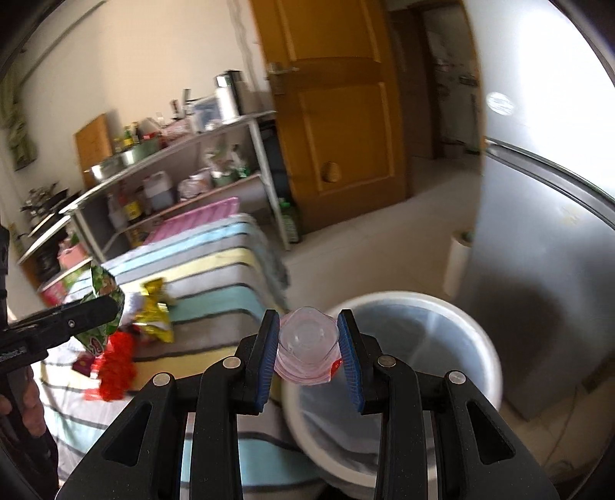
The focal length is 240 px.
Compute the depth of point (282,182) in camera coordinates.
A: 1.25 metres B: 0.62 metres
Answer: A: 1.25 metres
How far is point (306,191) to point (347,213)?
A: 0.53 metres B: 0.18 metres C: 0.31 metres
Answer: C: 0.31 metres
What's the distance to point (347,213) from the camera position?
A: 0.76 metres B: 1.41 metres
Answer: B: 1.41 metres
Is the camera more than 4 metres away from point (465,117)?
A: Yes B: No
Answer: B: No
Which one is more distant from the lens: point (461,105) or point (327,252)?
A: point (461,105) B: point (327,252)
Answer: A: point (461,105)
